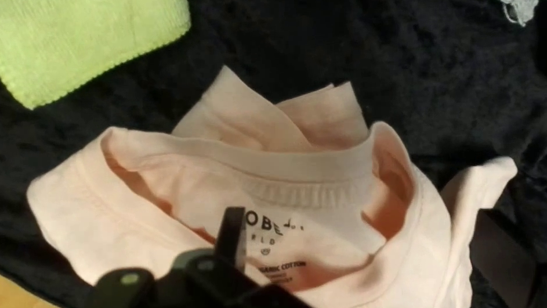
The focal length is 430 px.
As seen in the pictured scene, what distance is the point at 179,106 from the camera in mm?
221

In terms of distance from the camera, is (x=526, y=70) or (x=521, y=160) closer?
(x=526, y=70)

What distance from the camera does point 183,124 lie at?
0.22 meters

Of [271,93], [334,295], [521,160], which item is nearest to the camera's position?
[334,295]

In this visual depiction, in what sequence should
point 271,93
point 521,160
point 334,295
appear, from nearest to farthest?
point 334,295, point 271,93, point 521,160

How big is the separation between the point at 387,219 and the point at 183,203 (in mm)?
102

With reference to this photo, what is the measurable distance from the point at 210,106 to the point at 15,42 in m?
0.09

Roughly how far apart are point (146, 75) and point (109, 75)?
0.057 ft

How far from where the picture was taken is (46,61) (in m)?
0.18

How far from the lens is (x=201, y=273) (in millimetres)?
111

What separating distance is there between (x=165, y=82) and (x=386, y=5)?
0.12 meters

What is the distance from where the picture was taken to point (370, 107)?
240mm

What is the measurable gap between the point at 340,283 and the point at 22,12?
0.18 metres

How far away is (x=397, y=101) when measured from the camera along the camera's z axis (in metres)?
0.24

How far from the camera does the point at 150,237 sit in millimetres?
213

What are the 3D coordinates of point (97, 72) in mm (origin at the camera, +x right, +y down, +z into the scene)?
(-77, -36, 190)

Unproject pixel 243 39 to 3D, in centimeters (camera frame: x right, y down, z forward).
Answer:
(-1.5, -5.7, 21.6)

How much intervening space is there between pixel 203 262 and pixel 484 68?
20.4cm

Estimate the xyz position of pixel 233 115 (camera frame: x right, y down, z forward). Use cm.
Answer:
(-2.0, -1.9, 21.5)

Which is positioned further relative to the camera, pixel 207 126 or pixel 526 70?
pixel 526 70

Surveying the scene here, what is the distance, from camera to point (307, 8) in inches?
8.50

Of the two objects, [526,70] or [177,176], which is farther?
[526,70]

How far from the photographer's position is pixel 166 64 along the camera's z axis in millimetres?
214
